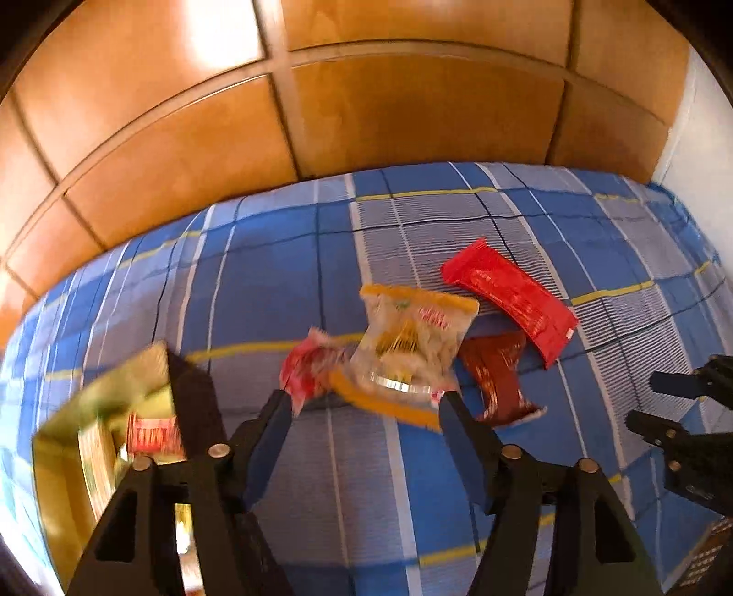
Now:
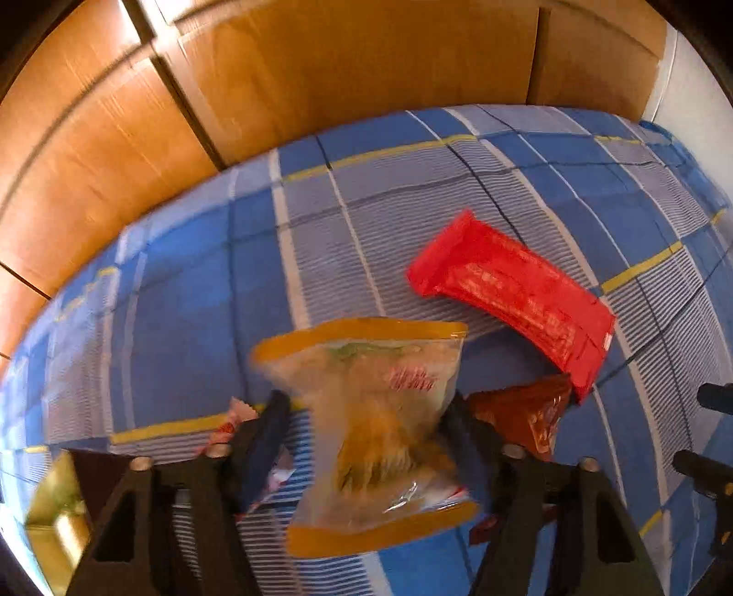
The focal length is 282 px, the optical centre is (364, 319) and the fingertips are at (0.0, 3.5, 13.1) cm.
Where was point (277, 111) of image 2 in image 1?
[354, 144]
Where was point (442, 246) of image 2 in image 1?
[463, 258]
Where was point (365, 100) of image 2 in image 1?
[420, 148]
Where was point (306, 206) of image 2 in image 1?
[374, 220]
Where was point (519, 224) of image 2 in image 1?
[516, 253]
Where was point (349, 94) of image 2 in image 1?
[409, 141]
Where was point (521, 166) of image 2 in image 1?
[525, 215]
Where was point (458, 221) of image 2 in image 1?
[475, 245]
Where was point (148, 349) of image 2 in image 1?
[235, 293]
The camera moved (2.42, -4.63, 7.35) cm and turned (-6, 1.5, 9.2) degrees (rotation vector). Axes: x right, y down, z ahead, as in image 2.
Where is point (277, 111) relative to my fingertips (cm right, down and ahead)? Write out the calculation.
Same point in image 1: (354, 144)
Lens distortion: too large to triangulate
Depth ~ 20.4 cm
Right of the camera ~ -8.2 cm
Down from the camera ~ -19.7 cm
Offset = (right, down, depth) - fingertips = (-8.2, -19.7, 20.4) - (0.0, 3.5, 13.1) = (-8.2, -23.2, 7.3) cm
Between the fingers? no
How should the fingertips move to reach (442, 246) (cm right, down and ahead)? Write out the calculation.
Same point in image 1: (463, 258)
Lens distortion: too large to triangulate
Depth ~ 13.6 cm
Right of the camera ~ 3.9 cm
Down from the camera ~ -3.7 cm
Offset = (right, down, depth) - fingertips = (3.9, -3.7, 13.6) - (0.0, 3.5, 13.1) = (3.9, -7.2, 0.5) cm
Between the fingers? no
